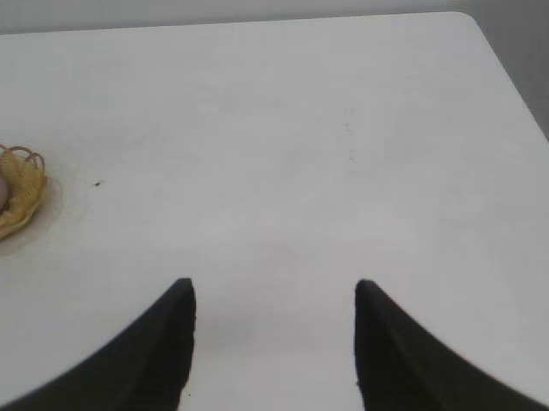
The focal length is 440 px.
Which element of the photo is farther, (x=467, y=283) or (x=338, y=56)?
(x=338, y=56)

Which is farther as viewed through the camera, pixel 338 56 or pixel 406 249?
pixel 338 56

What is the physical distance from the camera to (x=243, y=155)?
0.435m

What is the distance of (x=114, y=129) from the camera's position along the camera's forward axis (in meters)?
0.464

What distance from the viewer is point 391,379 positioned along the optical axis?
0.092 metres

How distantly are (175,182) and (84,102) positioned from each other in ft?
0.552

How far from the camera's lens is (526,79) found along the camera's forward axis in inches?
23.41

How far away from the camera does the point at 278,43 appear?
1.805ft

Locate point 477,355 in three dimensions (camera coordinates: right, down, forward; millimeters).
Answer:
(140, 103, 309)

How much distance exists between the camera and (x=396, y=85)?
0.490 metres

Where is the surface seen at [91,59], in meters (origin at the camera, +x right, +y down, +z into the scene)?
(-0.221, -0.178, 0.538)

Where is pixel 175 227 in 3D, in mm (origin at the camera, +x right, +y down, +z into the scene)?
(-85, 19, 383)

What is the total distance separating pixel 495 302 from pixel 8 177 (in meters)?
0.410

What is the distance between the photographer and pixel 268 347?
0.316m

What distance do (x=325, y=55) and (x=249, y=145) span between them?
0.172 metres

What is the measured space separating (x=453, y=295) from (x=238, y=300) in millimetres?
162

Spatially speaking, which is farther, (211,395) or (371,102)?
(371,102)

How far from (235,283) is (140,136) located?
0.662 ft

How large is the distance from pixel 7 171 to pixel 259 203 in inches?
8.73

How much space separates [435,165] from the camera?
41.5 centimetres

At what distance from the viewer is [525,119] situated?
44.8cm
